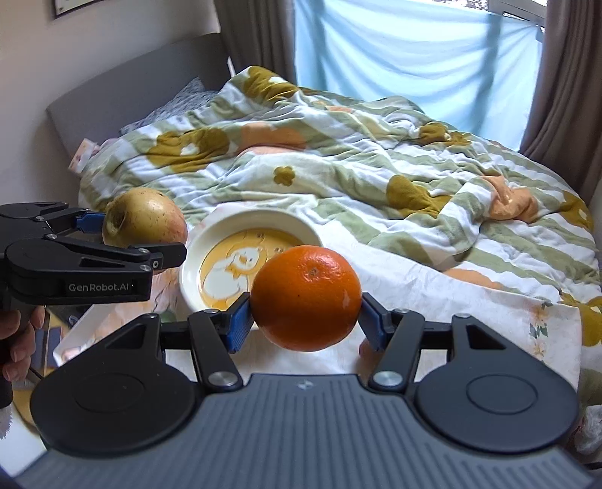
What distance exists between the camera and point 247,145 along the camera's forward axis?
94.1 cm

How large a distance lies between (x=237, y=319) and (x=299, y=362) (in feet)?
0.716

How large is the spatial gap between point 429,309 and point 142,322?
32.8 centimetres

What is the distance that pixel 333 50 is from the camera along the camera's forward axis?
1.299 m

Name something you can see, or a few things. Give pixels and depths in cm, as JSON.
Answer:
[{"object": "cream plate", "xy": [195, 245], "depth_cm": 37.9}]

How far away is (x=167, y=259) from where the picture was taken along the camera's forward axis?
171 mm

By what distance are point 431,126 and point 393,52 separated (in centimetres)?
50.7

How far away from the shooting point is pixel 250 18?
114.5 cm

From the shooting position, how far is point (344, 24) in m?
1.164

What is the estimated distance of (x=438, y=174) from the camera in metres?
0.811

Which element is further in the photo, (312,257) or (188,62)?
(188,62)

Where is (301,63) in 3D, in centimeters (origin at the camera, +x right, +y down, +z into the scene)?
(-1.0, -95.3, 139.0)

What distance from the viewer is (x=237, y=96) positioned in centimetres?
104.9

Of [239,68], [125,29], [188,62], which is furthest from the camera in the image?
[239,68]

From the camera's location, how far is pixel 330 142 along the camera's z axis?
908mm

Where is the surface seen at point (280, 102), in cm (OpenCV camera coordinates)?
(-8.4, -47.4, 96.3)

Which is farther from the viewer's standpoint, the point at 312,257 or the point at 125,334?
the point at 312,257

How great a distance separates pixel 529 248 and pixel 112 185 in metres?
1.349
